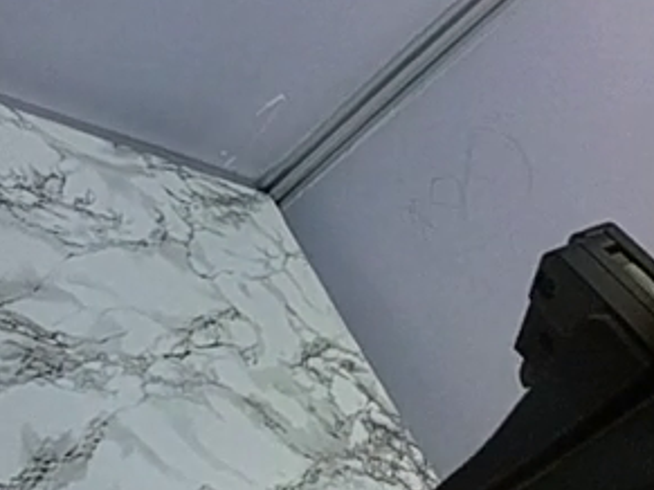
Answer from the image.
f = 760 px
The distance from the camera to the spot at pixel (x=369, y=376) is 729 mm.
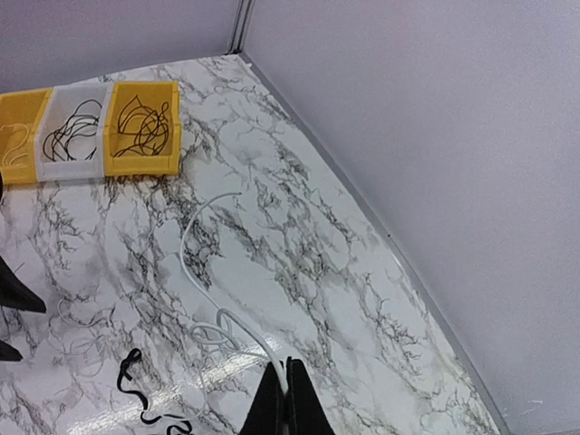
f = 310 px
The distance from the camera to the spot at pixel (x=500, y=121) is 332 mm.
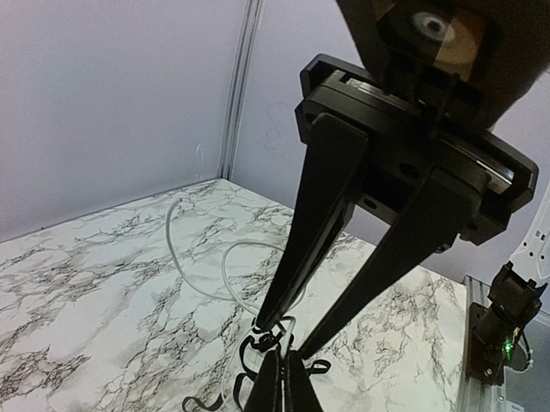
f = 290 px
The distance from the camera to the spot at pixel (x=166, y=347) is 297 mm.
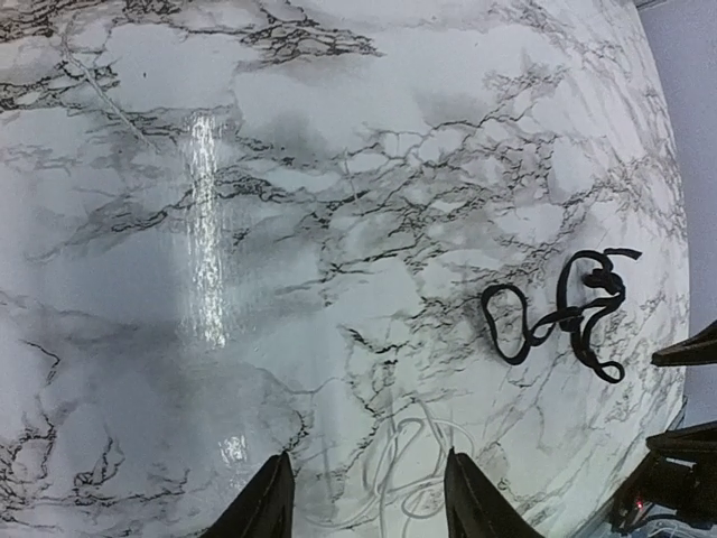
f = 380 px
The distance from the camera to the spot at pixel (x=511, y=130) is 211 mm.
